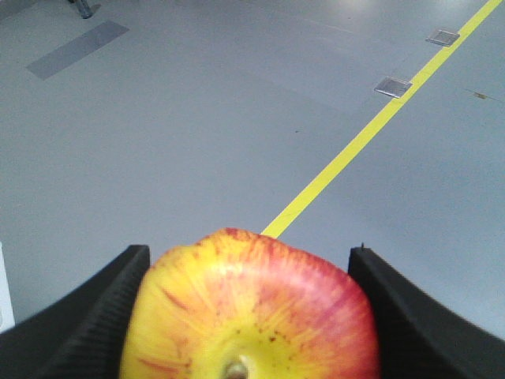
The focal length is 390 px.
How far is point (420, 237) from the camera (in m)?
1.202
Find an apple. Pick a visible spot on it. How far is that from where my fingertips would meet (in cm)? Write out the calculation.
Where the fingertips would meet: at (252, 273), depth ≈ 12.0 cm
Apple: at (239, 304), depth ≈ 9.6 cm
Forward = object depth - fingertip depth = 9.6 - 12.0 = -2.4 cm
Right of the fingertips ≈ -0.3 cm
Down from the fingertips ≈ 0.1 cm
Total distance = sqrt(forward^2 + right^2 + down^2) = sqrt((-2.4)^2 + (-0.3)^2 + 0.1^2) = 2.4 cm
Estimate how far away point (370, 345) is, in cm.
8.2
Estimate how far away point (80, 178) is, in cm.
158.5
